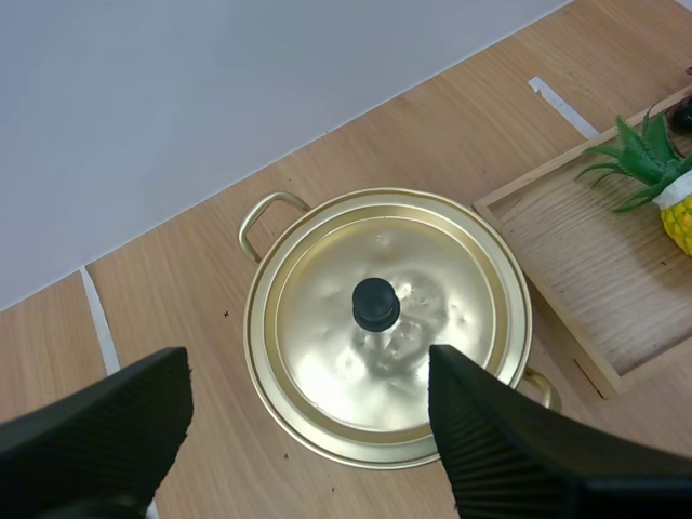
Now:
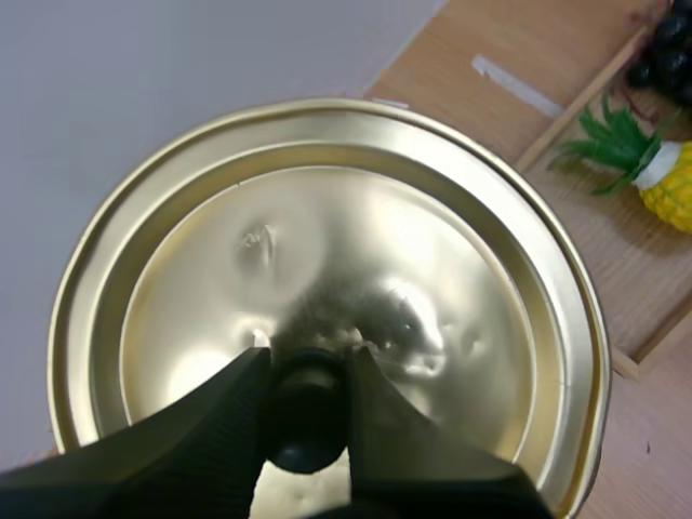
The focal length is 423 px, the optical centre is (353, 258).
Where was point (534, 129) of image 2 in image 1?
[571, 147]
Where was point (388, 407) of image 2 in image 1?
on the gripper
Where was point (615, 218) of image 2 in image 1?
[631, 240]
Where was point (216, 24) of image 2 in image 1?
out of view
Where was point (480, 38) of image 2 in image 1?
[542, 64]
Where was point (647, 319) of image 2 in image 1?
[641, 341]
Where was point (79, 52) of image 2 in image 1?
out of view
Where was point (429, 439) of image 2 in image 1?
on the gripper
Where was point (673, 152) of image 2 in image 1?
out of view
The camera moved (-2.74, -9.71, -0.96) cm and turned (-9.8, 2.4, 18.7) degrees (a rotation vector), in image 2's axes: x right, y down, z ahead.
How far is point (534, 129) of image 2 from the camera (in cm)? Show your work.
Same point in image 1: (571, 147)
Lens distortion: small
With the camera's turn undone = (571, 147) rotated by (9.8, -2.4, -18.7) degrees = (503, 2)
Shift in y = 2 - 129 = -127 px
Pixels from centre = 2 - 258 = -256 px
Depth = (focal length × move down - pixels from centre × move ahead) / shift = (423 × (-9.71) - (-256) × (-0.96)) / (-127) = (-4107.33 - 245.76) / (-127) = -4353.09 / (-127) = 34.3 cm
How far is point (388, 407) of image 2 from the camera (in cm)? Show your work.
Same point in image 1: it moves with the camera, so can't triangulate
Depth by eye ≈ 8.2 cm
